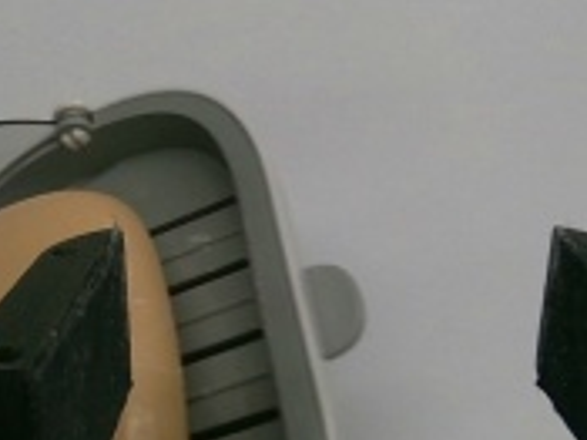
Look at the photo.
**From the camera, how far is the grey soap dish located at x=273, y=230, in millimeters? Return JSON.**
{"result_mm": 158}

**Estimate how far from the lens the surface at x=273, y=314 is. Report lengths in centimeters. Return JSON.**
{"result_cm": 15}

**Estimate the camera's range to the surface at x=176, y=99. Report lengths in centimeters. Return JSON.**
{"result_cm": 18}

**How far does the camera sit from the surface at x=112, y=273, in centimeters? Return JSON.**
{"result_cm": 9}

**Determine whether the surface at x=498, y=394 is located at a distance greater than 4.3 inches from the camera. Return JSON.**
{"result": true}

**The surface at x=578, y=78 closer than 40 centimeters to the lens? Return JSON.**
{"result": true}

